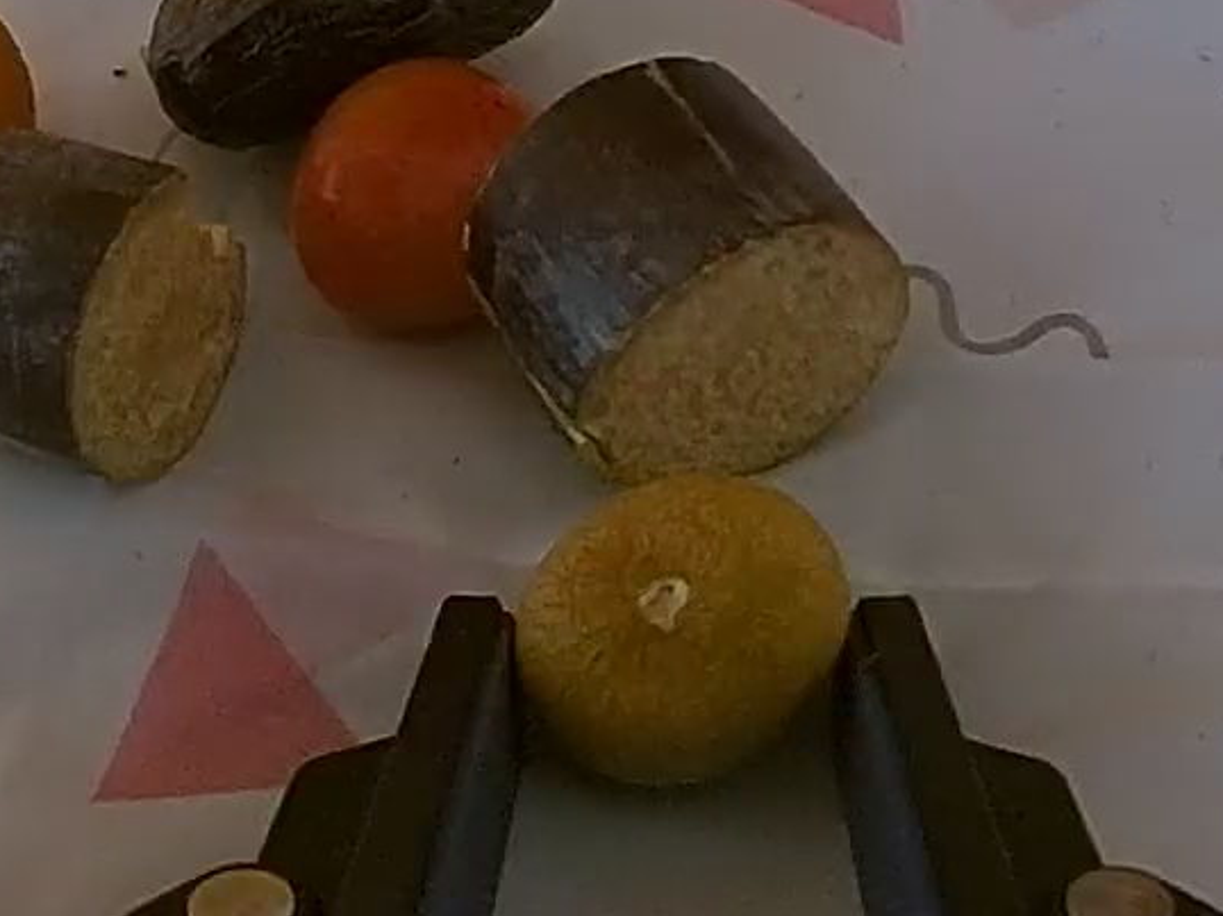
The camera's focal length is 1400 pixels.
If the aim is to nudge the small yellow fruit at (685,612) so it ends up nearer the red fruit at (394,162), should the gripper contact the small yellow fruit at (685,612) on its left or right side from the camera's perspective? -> right
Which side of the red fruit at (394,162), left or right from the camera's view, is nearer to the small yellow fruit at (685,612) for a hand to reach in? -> right
